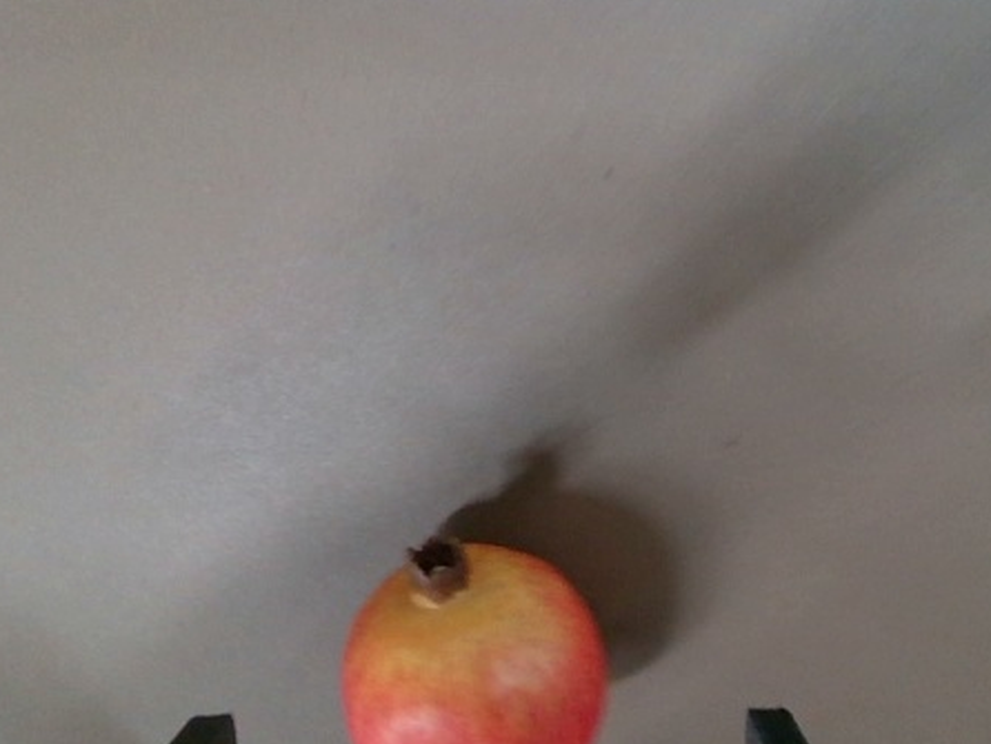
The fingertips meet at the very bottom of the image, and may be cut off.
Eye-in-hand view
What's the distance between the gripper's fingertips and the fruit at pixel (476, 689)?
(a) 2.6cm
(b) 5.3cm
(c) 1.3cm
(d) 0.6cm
(b)
